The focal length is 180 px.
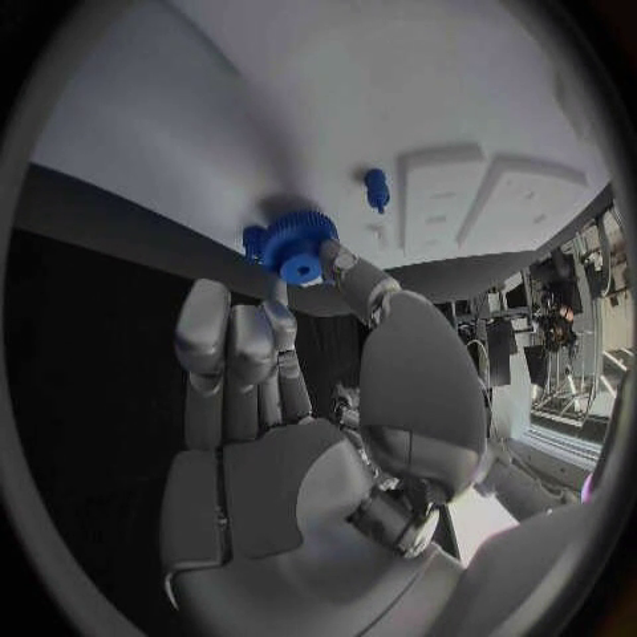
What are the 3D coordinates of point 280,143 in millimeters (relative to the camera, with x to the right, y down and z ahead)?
(-17, -71, 75)

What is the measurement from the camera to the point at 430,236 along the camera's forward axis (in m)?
0.146

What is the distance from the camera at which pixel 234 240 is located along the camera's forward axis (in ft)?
0.517

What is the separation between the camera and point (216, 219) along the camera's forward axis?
0.408 feet

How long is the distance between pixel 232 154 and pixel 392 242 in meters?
0.161

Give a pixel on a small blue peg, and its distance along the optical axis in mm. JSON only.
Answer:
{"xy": [376, 186], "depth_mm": 91}

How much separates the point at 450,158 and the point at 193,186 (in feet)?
0.507

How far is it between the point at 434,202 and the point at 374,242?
0.078 meters

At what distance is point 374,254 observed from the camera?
0.201 metres

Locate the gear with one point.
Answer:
(296, 244)

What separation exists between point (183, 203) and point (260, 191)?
2.32 inches

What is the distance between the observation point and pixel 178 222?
11.7 centimetres

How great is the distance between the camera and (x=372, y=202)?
0.097 meters

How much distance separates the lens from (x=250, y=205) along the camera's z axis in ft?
0.380

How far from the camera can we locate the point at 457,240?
0.497 feet

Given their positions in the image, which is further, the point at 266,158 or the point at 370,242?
the point at 370,242

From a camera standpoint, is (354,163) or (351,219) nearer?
(354,163)

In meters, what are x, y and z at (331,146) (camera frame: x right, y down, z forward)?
(0.009, -0.072, 0.078)

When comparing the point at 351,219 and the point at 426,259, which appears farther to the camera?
the point at 426,259
